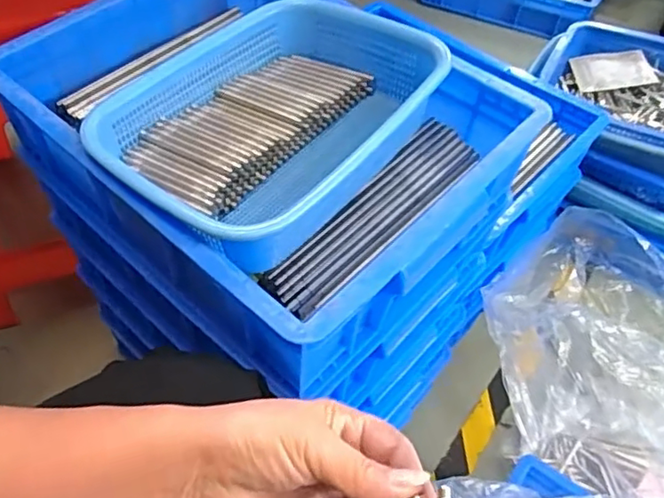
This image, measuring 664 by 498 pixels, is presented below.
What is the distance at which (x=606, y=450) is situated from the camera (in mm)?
835

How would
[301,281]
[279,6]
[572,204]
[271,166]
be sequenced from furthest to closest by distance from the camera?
[572,204] → [279,6] → [271,166] → [301,281]

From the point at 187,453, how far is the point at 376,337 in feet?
0.727

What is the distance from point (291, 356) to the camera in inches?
18.02

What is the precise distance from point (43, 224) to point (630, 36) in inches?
43.20

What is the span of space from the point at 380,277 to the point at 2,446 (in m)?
0.239

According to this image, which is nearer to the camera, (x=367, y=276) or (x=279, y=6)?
(x=367, y=276)

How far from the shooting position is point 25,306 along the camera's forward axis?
936 millimetres

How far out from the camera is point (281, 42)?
586 millimetres

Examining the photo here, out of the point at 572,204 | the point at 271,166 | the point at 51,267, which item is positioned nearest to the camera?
the point at 271,166

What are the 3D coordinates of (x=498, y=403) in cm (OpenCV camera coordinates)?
(24.2, 22.6, 90.3)

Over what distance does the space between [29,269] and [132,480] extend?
630 mm

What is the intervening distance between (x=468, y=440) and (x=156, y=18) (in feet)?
2.225

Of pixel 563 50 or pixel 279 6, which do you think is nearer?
pixel 279 6

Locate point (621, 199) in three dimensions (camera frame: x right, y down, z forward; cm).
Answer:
(43.7, -7.5, 94.2)

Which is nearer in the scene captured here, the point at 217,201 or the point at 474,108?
the point at 217,201

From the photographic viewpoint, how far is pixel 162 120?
1.663 ft

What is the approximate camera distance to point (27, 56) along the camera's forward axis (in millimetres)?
530

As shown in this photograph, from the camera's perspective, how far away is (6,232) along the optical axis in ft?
3.570

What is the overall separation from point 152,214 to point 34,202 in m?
0.838

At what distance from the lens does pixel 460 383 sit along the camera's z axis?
0.911 meters

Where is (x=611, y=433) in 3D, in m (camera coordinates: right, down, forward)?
(0.372, 0.247, 0.837)

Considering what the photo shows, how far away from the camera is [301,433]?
0.978ft
